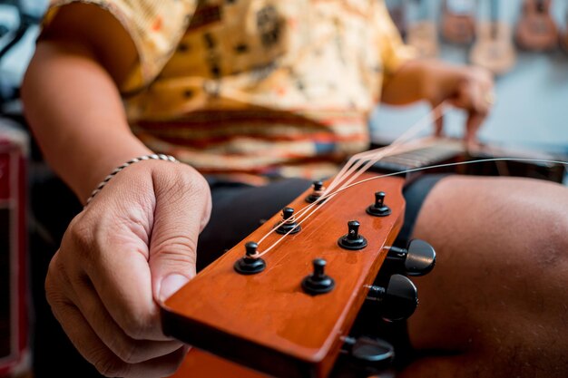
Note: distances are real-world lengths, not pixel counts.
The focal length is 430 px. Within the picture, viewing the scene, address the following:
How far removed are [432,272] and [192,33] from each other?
511 millimetres

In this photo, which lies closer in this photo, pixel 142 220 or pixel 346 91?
pixel 142 220

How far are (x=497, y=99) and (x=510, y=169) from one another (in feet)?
3.21

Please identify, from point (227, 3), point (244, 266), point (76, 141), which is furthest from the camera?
point (227, 3)

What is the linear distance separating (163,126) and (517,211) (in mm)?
526

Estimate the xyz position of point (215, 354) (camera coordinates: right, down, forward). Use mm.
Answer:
(-42, 101, 259)

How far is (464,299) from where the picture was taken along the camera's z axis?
0.41 m

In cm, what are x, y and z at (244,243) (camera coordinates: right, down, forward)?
(-3, 4, 34)

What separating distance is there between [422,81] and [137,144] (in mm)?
863

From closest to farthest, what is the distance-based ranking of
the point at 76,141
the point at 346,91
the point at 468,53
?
the point at 76,141 < the point at 346,91 < the point at 468,53

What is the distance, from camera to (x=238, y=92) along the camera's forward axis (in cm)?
69

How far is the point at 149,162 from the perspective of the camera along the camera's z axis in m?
0.39

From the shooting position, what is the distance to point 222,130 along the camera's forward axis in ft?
2.30

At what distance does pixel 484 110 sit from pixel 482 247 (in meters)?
0.73

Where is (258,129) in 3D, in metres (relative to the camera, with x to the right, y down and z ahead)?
(-0.04, -0.10, 0.71)

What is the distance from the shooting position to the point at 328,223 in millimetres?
374

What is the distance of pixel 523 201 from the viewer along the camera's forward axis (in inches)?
17.5

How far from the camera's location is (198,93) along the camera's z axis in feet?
2.22

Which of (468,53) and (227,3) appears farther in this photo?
(468,53)

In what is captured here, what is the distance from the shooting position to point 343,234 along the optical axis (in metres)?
0.36

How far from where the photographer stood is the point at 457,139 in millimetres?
1213

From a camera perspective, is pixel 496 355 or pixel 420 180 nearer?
pixel 496 355

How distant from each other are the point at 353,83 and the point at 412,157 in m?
0.26
